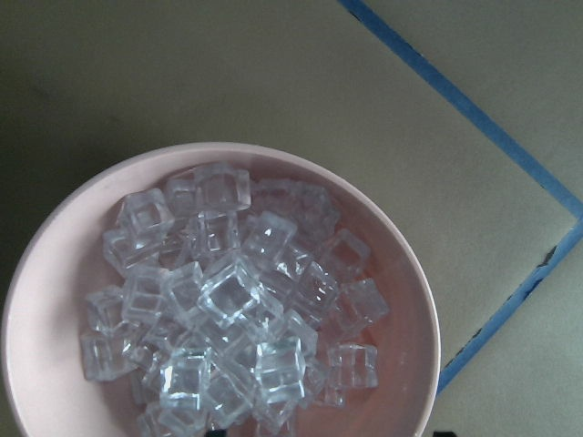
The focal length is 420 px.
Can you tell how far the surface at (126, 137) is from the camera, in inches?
10.9
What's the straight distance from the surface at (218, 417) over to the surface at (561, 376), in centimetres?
25.2
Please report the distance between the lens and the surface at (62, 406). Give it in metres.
0.222
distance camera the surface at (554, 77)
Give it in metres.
0.280
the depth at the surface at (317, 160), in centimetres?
28.2
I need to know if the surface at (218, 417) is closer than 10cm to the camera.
nope
